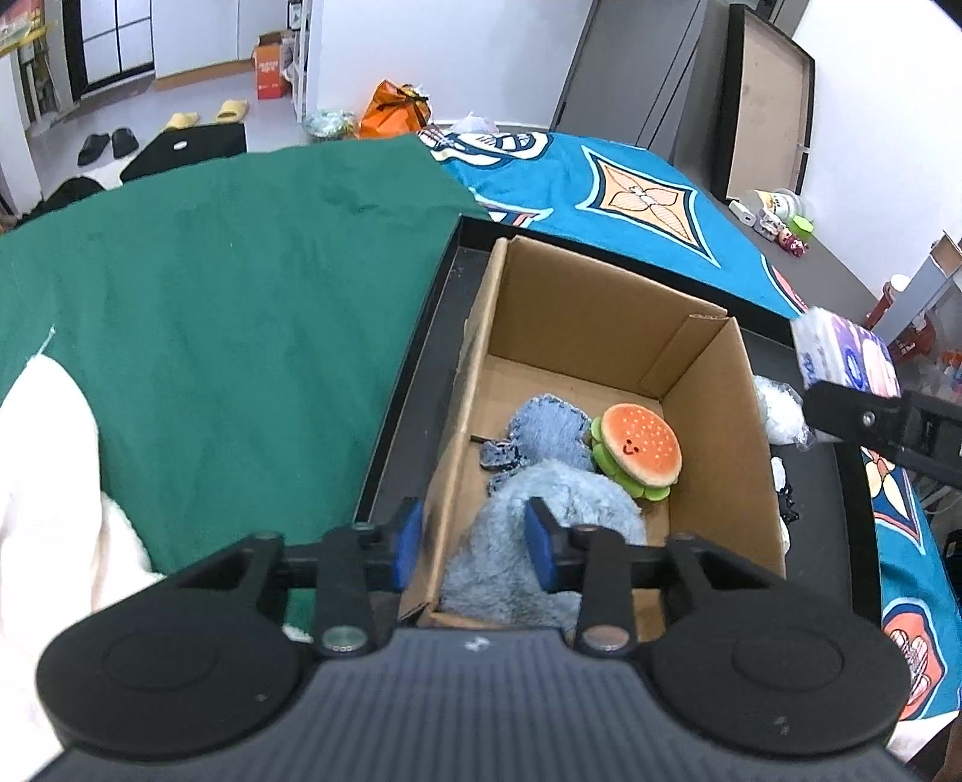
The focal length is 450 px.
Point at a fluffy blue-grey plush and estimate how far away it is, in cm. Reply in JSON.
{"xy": [546, 427], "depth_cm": 24.8}
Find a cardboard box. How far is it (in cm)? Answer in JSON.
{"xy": [576, 326], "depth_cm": 27.2}
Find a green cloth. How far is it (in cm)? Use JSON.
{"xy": [235, 308], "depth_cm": 30.3}
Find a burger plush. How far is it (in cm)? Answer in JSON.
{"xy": [636, 449], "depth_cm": 23.9}
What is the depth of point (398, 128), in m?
1.112
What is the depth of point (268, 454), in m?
0.247
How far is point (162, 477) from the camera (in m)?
0.222
